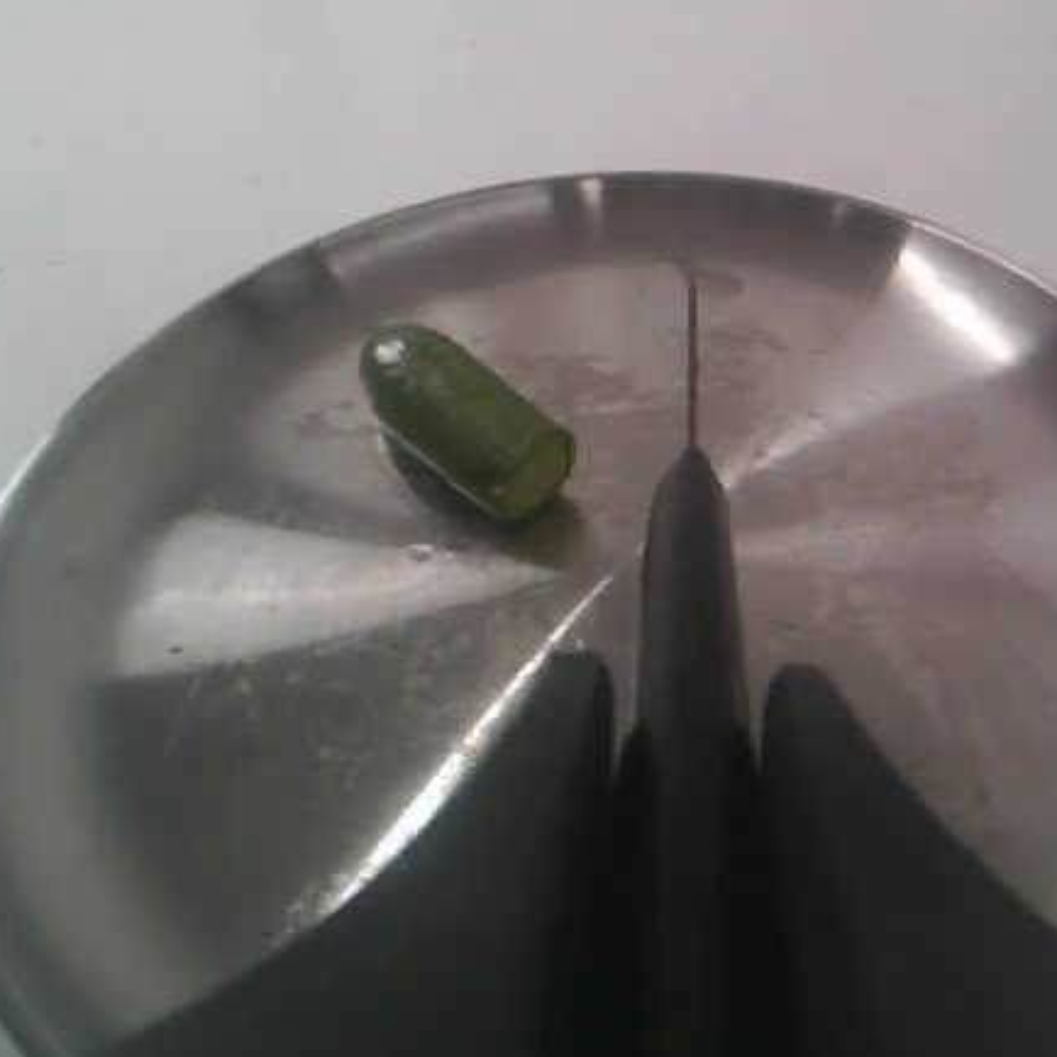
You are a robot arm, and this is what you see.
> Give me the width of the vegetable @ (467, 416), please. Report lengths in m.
Approximately 0.025 metres.
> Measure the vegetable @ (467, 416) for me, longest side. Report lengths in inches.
My estimate is 2.2 inches.
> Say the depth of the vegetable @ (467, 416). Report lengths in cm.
Maybe 25.5 centimetres.
